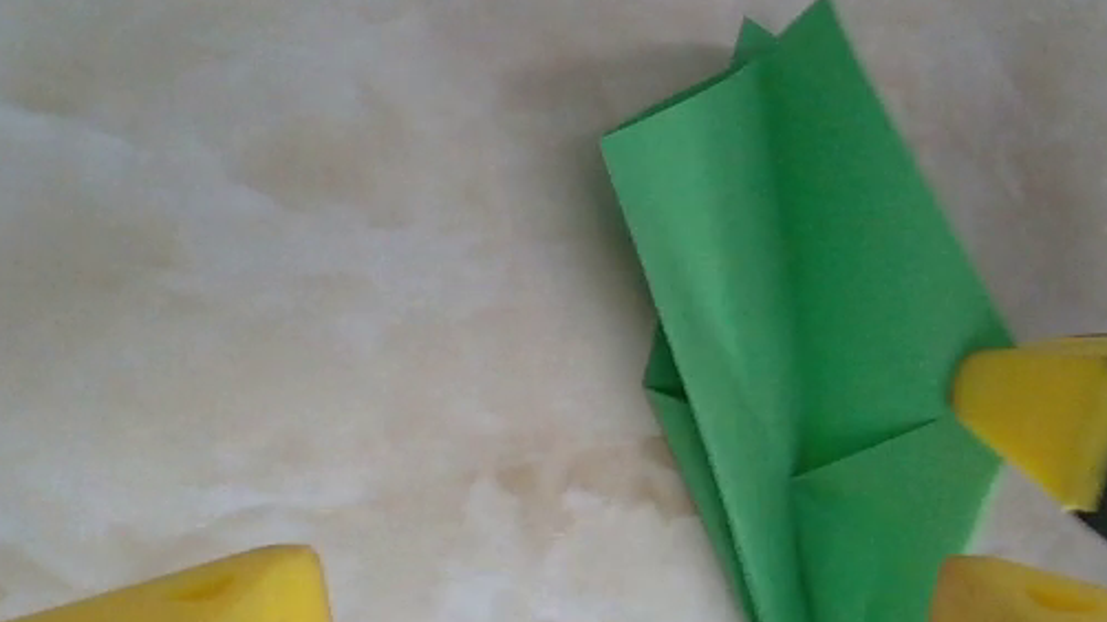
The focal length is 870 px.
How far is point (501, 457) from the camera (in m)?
0.182
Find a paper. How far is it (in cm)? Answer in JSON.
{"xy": [821, 298], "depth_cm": 20.5}
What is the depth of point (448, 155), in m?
0.179
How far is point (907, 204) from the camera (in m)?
0.195
